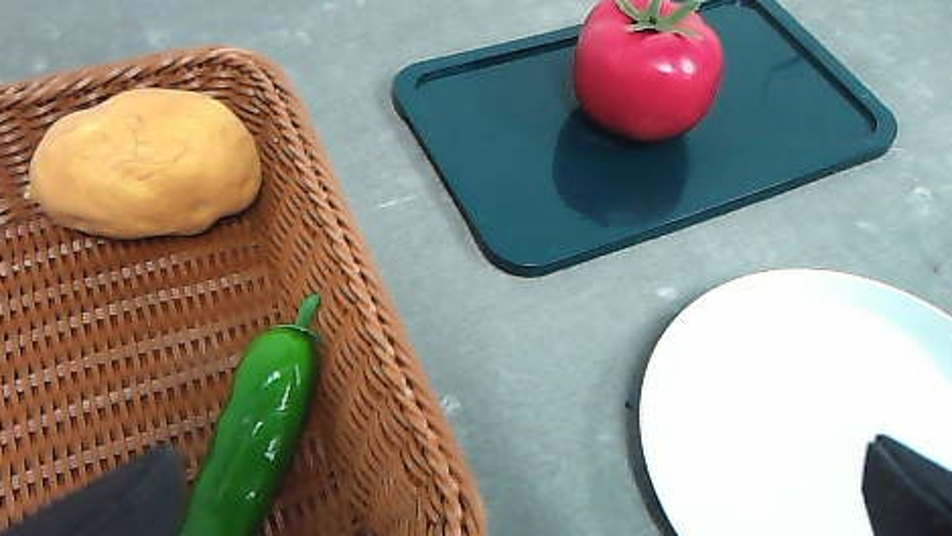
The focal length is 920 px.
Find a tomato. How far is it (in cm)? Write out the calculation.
Location: (648, 70)
Opposite edges: (580, 29), (715, 96)
Size in the image = √((715 − 580)² + (96 − 29)²) = 151 px
True size ≈ 8.2 cm
Depth = focal length × true size ÷ size in the image = 920 × 8.2 ÷ 151 = 50.0 cm
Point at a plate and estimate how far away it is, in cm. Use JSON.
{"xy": [837, 445], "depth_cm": 41.0}
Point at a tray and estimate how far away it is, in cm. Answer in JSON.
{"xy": [754, 143], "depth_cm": 53.6}
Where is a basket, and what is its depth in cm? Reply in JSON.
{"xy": [370, 364], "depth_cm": 35.5}
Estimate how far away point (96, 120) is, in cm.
39.2
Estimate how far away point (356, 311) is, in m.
0.366
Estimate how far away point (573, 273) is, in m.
0.465
